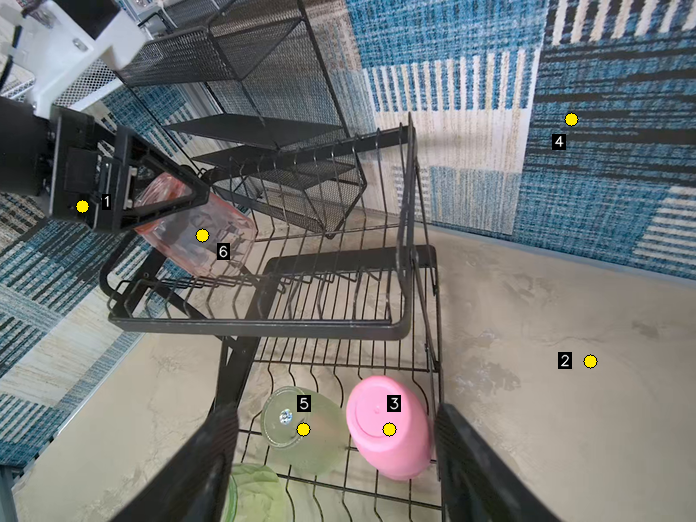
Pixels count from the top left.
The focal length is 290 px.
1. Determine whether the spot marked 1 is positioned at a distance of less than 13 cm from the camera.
no
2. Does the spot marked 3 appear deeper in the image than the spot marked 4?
no
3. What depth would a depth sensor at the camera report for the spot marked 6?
27.5 cm
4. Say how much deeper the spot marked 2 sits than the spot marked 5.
7.2 cm
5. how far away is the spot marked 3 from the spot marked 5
8.3 cm
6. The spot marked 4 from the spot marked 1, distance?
46.0 cm
